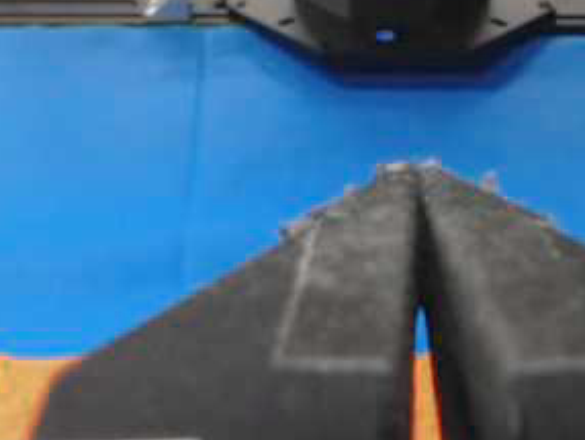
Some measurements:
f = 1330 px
1. the depth at the surface at x=140, y=187 (meters)? A rough figure will do.
~0.69 meters
2. depth from camera for the surface at x=93, y=164
Answer in meters. A rough figure will do.
~0.71 meters
3. Give an estimate of the distance between the surface at x=140, y=187 and the surface at x=268, y=181. Answer in meters. A rough figure will do.
~0.07 meters
4. Using depth, how far is the surface at x=477, y=68 from the surface at x=93, y=164 (meters)? A rough figure will do.
~0.23 meters
